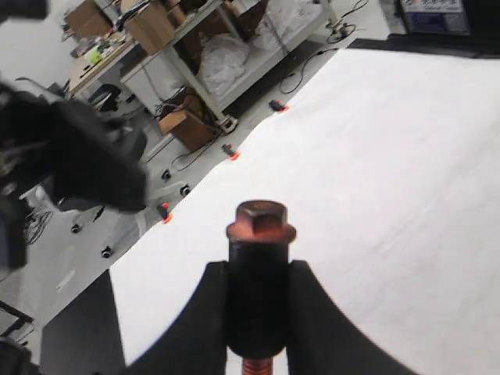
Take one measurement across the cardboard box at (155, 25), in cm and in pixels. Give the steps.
Actual size ~ 19.8 cm
Edges: (137, 41), (167, 16)
Size in the image = sqrt((167 - 137)**2 + (41 - 16)**2) = 39 px
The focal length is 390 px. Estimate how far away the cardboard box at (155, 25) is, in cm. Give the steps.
Depth = focal length * actual size / size in the image = 390 * 19.8 / 39 = 198.0 cm
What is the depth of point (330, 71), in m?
0.699
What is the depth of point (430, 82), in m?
0.524
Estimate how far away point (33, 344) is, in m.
2.060
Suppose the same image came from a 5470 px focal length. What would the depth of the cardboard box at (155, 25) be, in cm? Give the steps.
Depth = focal length * actual size / size in the image = 5470 * 19.8 / 39 = 2777.1 cm
